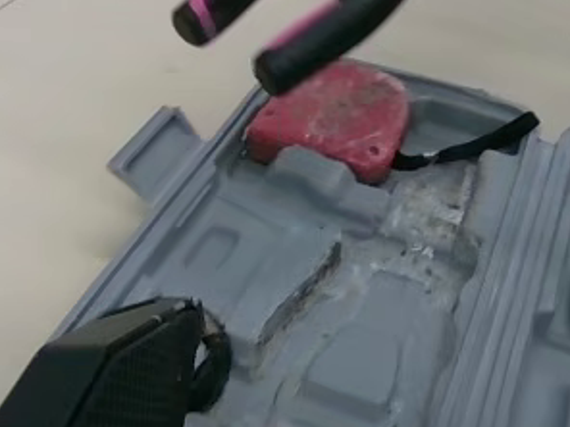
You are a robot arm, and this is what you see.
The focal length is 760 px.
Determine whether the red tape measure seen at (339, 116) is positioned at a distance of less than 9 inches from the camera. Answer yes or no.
no
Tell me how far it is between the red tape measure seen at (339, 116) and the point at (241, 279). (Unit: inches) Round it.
3 inches
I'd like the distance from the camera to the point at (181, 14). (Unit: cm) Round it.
24 centimetres
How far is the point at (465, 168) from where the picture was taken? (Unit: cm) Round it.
31 centimetres
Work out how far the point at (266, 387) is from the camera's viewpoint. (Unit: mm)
231 millimetres
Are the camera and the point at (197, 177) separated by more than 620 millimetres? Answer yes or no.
no
